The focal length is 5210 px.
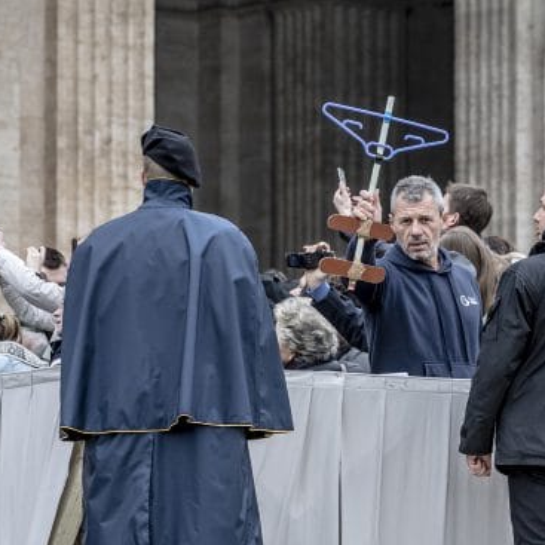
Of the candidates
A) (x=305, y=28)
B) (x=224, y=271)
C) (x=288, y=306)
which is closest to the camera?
(x=224, y=271)

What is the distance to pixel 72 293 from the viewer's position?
1734cm

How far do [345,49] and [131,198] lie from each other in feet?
42.9

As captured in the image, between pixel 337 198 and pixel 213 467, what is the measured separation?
271cm

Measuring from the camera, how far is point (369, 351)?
786 inches

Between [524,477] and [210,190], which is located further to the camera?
[210,190]

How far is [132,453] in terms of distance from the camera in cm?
1686

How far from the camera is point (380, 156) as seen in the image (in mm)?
19575

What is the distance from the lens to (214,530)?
16.8 meters

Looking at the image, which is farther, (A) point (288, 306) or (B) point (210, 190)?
(B) point (210, 190)

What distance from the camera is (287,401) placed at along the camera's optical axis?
17253 millimetres

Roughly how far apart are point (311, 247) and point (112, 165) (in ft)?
39.4

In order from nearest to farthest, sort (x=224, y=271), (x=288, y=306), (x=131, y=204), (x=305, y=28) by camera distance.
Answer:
(x=224, y=271) → (x=288, y=306) → (x=131, y=204) → (x=305, y=28)

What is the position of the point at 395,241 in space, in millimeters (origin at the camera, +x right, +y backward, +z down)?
(475, -20104, -120)

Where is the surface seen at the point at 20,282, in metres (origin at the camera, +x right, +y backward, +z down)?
(-1.10, -22.75, 0.05)

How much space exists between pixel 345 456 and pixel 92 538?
1847mm

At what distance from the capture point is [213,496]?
1681 centimetres

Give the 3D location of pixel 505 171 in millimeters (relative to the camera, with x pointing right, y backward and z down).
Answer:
(1688, -37751, -731)

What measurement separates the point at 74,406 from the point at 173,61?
1208 inches

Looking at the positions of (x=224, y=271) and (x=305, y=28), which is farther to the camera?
(x=305, y=28)

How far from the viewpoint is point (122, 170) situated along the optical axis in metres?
32.7

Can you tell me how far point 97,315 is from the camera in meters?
17.2

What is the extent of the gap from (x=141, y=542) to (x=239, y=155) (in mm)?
30677
